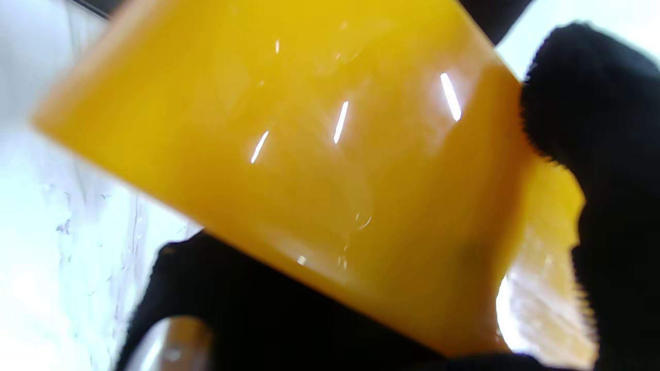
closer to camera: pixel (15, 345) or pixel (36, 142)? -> Pixel (36, 142) is the nearer one.
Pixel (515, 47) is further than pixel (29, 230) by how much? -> Looks like 0.398 m.
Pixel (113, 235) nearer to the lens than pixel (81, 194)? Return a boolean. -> False
